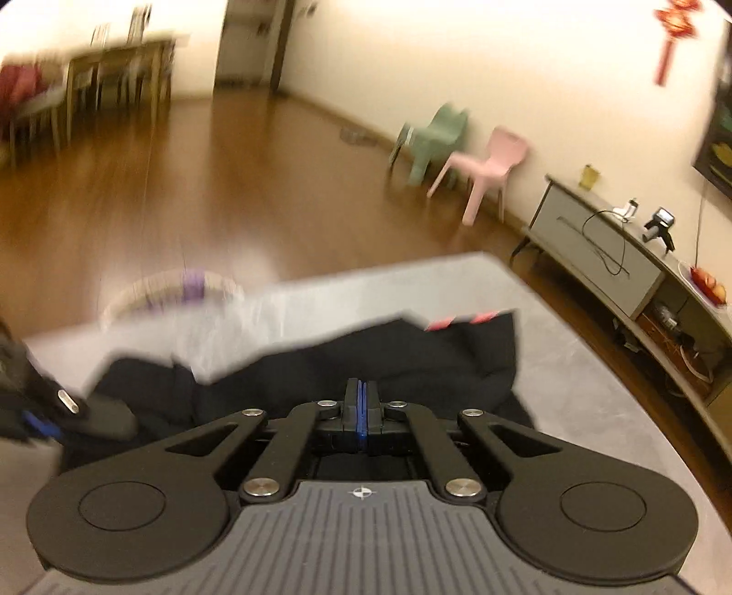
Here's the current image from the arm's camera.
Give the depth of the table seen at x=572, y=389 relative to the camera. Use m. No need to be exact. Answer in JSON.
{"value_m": 0.3}
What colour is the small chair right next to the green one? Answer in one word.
Pink
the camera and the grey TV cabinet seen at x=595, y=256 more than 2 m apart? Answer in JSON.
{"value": false}
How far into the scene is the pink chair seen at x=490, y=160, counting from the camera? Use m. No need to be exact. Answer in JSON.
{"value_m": 1.7}
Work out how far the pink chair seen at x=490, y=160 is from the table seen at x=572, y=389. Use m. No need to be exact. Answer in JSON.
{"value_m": 1.8}
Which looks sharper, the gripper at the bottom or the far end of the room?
The gripper
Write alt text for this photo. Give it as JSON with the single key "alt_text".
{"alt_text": "A black gripper in front of dark fabric on a pale surface, with two small chairs and a low cabinet along the wall of a room with a brown floor."}
